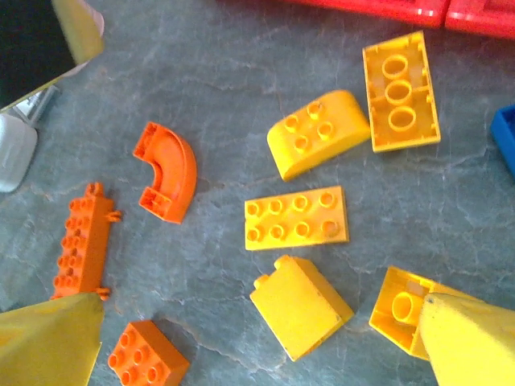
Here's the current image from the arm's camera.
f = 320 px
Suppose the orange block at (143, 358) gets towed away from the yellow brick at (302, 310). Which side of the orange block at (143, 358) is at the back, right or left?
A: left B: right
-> B
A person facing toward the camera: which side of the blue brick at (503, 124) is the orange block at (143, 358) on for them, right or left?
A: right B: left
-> A
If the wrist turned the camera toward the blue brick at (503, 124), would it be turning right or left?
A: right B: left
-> A
